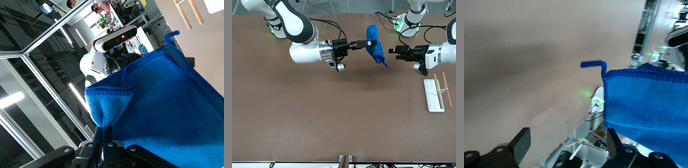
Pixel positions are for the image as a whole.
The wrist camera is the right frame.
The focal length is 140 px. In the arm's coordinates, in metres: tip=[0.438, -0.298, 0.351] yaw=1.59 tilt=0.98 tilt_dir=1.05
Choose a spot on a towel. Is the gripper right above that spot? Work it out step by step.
Towel: pixel (646, 102)
Where the gripper would land: (465, 68)
Error right in the image ≈ 0.071 m
Error up in the image ≈ 0.037 m, after correcting for the viewing angle (in raw pixels, the point is below the landing spot)
Image right, in the arm's axes = (cos(yaw), sin(yaw)) = (cos(1.59), sin(1.59)) = (-0.019, 1.000)
Image up, in the arm's axes = (-sin(yaw), cos(yaw)) = (-1.000, -0.019)
Move = error right × image right + error up × image up = 0.071 × (-0.019, 1.000) + 0.037 × (-1.000, -0.019) = (-0.038, 0.070) m
Goal = tip + move = (0.438, -0.298) + (-0.038, 0.070) = (0.400, -0.228) m
Length of the move = √((-0.038)² + 0.070²) = 0.080 m
Lined up (within 0.02 m)? 0.080 ≥ 0.02, so no
